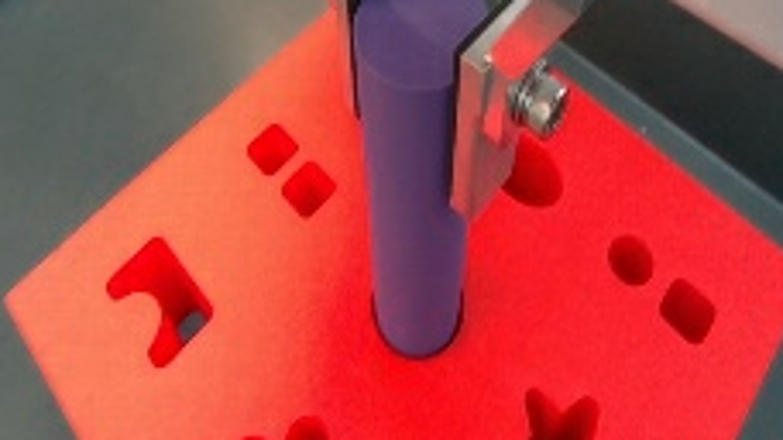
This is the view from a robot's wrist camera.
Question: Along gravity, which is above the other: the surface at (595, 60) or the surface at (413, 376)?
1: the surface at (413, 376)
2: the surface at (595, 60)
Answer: 1

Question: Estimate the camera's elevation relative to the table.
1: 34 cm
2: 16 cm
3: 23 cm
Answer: 3

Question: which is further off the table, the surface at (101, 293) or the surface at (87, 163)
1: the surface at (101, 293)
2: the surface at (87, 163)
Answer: 1

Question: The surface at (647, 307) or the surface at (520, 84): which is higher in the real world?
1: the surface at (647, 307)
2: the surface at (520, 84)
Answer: 2

